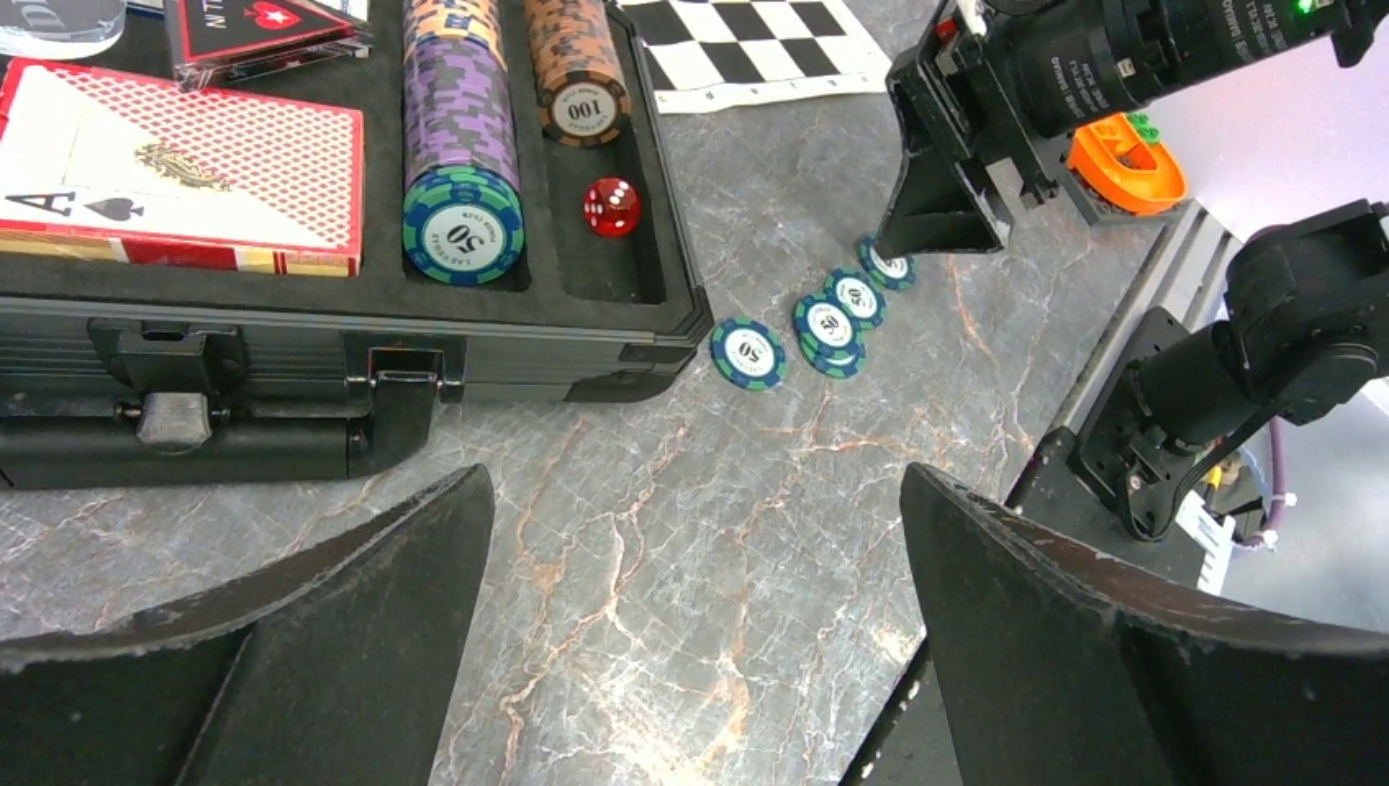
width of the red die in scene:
2.4 cm.
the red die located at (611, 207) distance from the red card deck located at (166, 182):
14.5 cm.
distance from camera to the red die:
28.6 cm.
